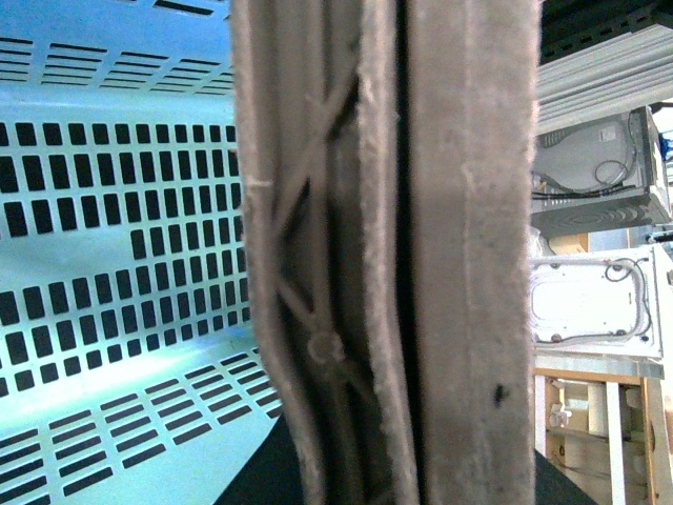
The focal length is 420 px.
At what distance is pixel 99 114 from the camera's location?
253 mm

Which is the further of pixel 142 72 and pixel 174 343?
pixel 174 343

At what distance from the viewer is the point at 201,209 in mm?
310

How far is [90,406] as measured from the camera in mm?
282

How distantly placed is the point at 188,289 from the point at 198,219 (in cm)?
5.4

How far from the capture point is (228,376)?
312mm

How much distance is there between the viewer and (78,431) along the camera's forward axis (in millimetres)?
260

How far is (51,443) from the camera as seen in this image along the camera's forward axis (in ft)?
0.82

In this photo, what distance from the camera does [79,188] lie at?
0.847 feet

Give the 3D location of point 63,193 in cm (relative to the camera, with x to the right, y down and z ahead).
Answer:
(-16.6, -4.0, 25.3)

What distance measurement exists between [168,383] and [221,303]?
0.230 feet

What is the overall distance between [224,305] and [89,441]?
12.7 centimetres

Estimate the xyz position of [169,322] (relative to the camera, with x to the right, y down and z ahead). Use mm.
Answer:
(-124, 48, 312)

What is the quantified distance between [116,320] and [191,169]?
117 millimetres

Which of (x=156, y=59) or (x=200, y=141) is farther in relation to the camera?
(x=200, y=141)

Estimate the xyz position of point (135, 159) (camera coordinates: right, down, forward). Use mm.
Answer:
(-132, -65, 275)

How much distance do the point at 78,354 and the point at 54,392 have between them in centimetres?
2.8

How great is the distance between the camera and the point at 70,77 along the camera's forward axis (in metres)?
0.22

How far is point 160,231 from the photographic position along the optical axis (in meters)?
0.29

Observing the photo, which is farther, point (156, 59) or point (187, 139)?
point (187, 139)

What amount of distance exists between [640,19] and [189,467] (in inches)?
28.59
